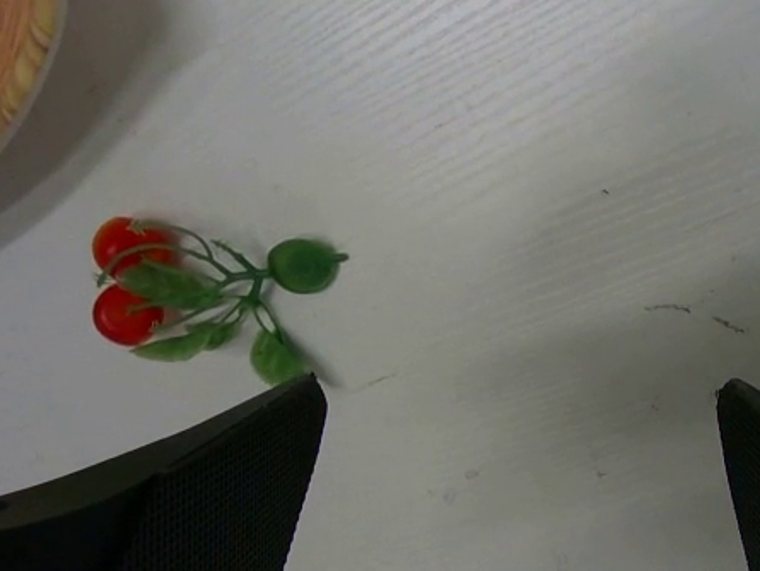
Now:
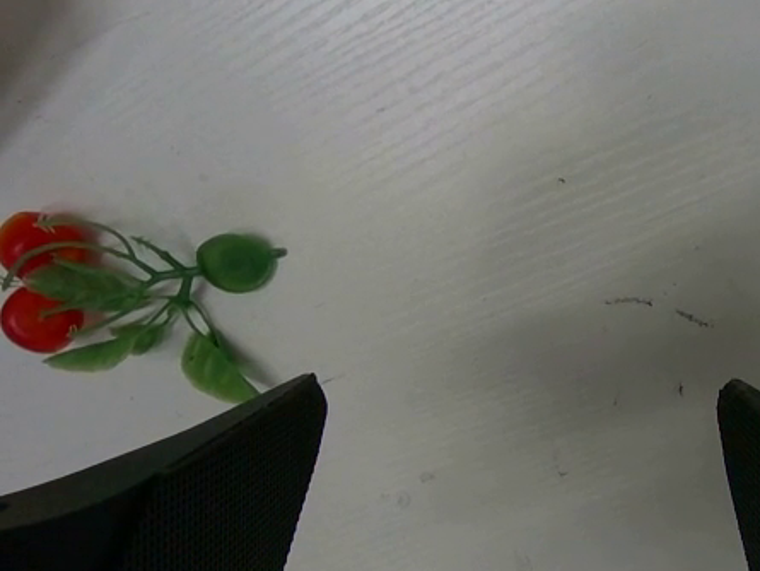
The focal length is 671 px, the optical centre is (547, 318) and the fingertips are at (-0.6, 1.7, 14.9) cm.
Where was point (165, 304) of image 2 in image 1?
[237, 303]
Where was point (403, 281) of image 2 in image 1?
[455, 285]
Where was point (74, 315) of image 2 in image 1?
[156, 311]
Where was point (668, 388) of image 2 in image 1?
[704, 392]
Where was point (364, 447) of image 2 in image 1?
[413, 443]
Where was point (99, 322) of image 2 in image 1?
[177, 319]
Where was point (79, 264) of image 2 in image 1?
[163, 264]
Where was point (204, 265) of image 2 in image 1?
[273, 268]
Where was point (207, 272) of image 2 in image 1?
[276, 274]
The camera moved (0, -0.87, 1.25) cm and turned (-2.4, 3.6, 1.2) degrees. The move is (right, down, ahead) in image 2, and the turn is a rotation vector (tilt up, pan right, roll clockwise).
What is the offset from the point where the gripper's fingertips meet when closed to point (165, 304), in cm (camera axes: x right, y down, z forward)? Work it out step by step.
In image 1: (237, 303)
Lens distortion: small
Without the rotation = (237, 303) rotated by (2.4, -3.6, -1.2) degrees = (183, 281)
Shift in y = 281 − 304 = -23 px
Pixels from centre = 281 − 318 = -37 px
Depth = (focal length × move down − pixels from centre × move ahead) ÷ shift = (671 × (-0.87) − (-37) × 1.25) ÷ (-23) = (-583.77 − (-46.25)) ÷ (-23) = -537.52 ÷ (-23) = 23.4 cm
Right of the camera ≈ -13.5 cm
Down from the camera ≈ -0.5 cm
Offset = (right, down, depth) − fingertips = (-13.5, -0.5, 23.4) − (-0.6, 1.7, 14.9) = (-12.9, -2.2, 8.5) cm
Between the fingers? no
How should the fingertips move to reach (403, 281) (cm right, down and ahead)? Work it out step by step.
In image 1: (455, 285)
Lens distortion: small
Without the rotation = (455, 285) rotated by (2.4, -3.6, -1.2) degrees = (410, 259)
Shift in y = 259 − 281 = -22 px
Pixels from centre = 259 − 318 = -59 px
Depth = (focal length × move down − pixels from centre × move ahead) ÷ shift = (671 × (-0.87) − (-59) × 1.25) ÷ (-22) = (-583.77 − (-73.75)) ÷ (-22) = -510.02 ÷ (-22) = 23.2 cm
Right of the camera = (x − centre x) × depth ÷ focal length = (403 − 547) × 23.2 ÷ 671 = -5.0 cm
Down from the camera = (y − centre y) × depth ÷ focal length = (281 − 318) × 23.2 ÷ 671 = -1.3 cm
Offset = (right, down, depth) − fingertips = (-5.0, -1.3, 23.2) − (-0.6, 1.7, 14.9) = (-4.4, -3.0, 8.3) cm
Between the fingers? no
